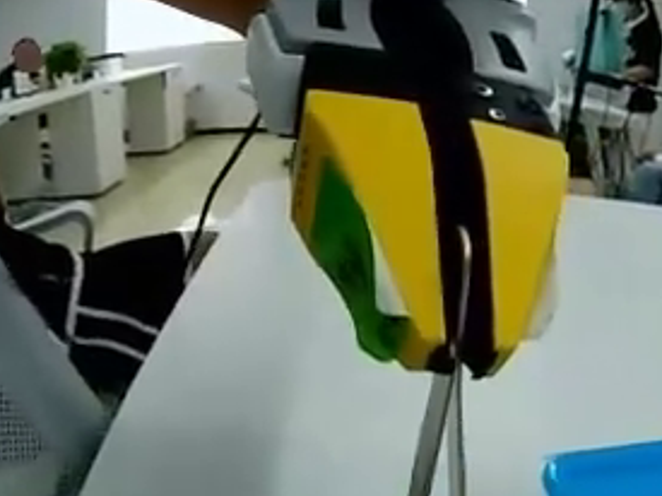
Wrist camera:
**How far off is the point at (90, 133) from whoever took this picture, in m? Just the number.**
3.007

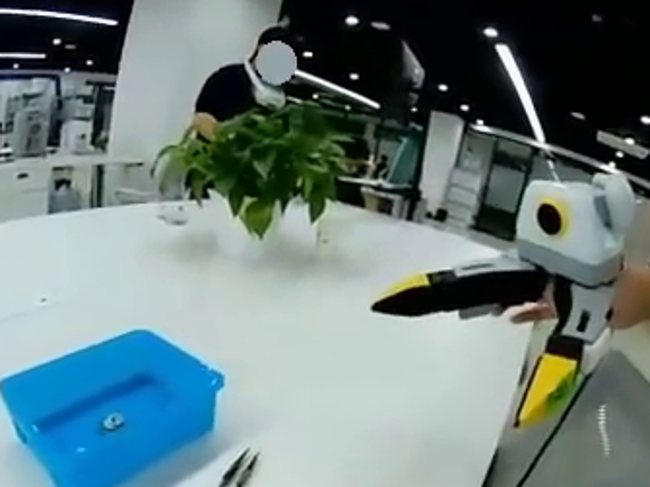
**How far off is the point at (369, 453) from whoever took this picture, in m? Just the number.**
0.332

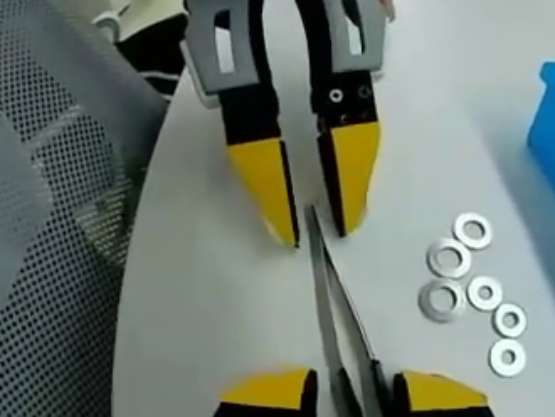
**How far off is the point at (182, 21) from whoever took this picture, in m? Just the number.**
0.862

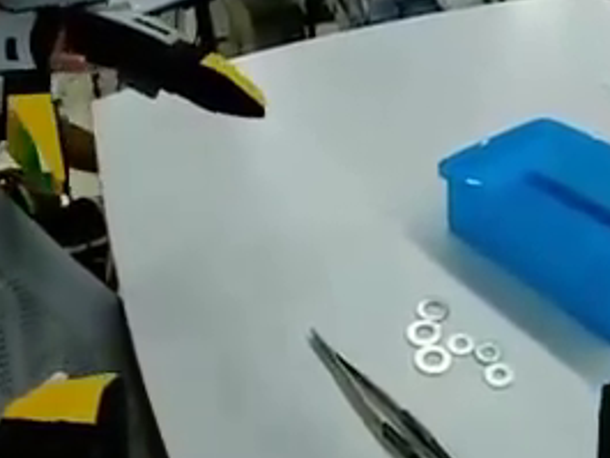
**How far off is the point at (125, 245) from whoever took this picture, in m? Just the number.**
0.377

